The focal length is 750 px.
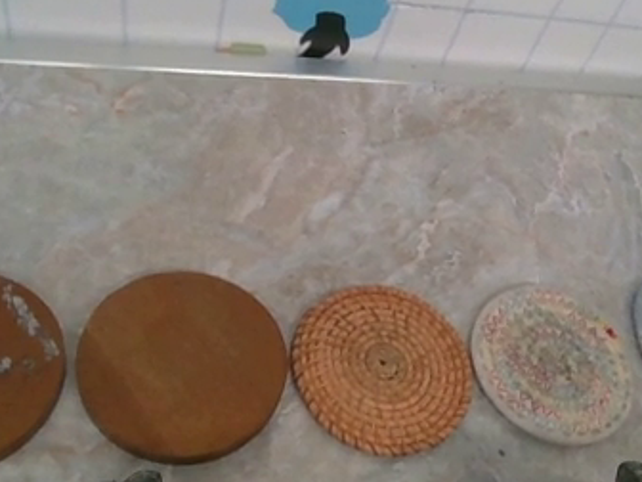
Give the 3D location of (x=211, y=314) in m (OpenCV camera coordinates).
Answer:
(-0.060, 0.041, 0.421)

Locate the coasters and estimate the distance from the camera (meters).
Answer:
(381, 370), 0.427 meters

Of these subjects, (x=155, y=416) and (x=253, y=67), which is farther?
(x=253, y=67)

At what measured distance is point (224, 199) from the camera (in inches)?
19.09

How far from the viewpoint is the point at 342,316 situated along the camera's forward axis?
0.44 meters

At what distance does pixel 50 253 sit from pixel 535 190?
0.34m

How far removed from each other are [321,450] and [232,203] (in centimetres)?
17.0

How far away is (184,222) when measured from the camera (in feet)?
1.54

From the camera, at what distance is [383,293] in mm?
459

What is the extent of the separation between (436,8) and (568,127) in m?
0.14

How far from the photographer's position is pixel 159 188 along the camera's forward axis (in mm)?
481

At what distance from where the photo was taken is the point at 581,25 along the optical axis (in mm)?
636

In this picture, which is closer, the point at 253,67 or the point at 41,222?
the point at 41,222

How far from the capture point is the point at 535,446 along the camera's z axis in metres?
0.42

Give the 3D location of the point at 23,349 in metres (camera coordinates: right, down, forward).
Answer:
(-0.149, 0.054, 0.388)

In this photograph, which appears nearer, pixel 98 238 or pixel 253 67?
pixel 98 238

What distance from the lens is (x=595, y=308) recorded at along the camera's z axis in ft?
1.61

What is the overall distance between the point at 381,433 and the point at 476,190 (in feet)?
0.69
